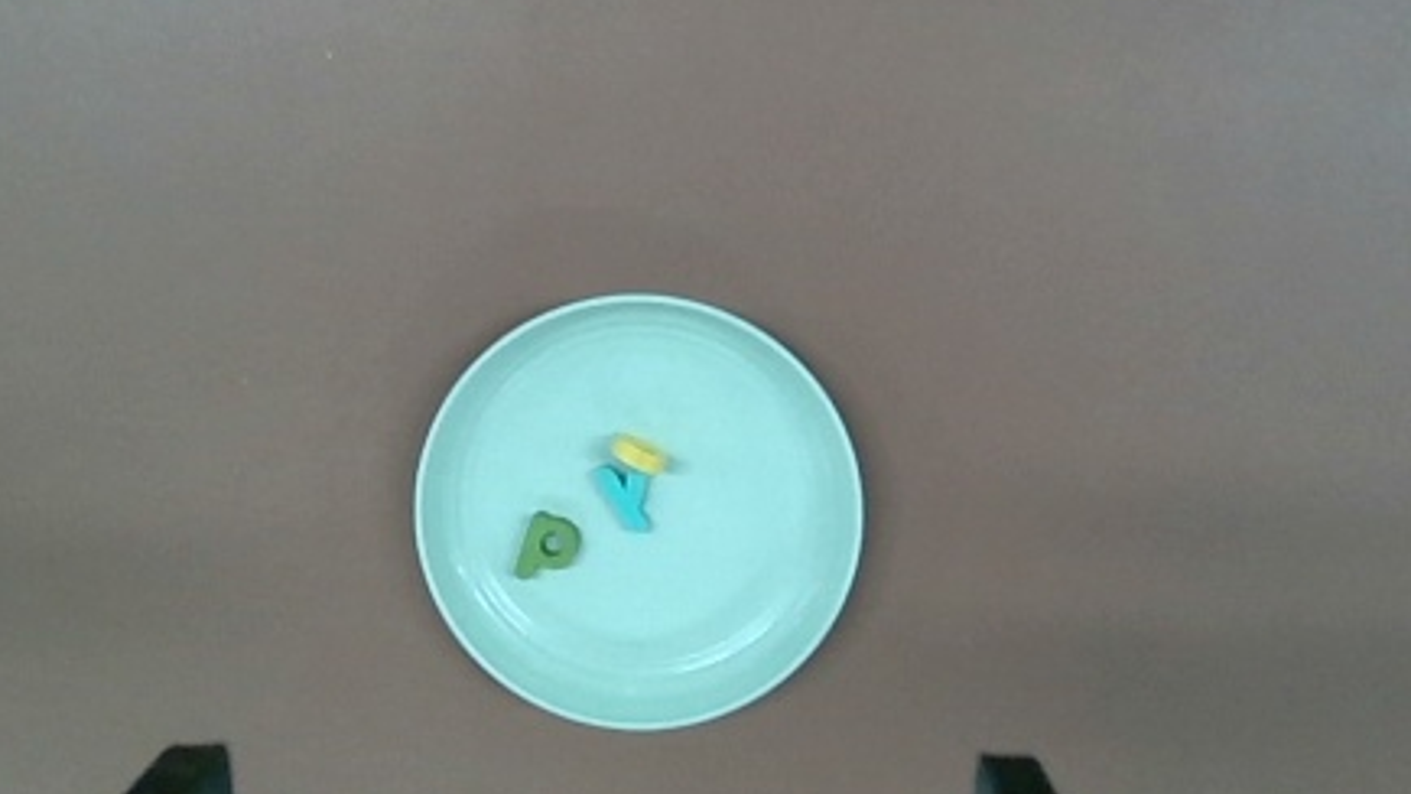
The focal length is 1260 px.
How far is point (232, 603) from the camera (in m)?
0.591
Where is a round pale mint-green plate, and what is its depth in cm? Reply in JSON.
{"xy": [677, 619], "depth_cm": 58.3}
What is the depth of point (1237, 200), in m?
0.557
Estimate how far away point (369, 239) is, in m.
0.567
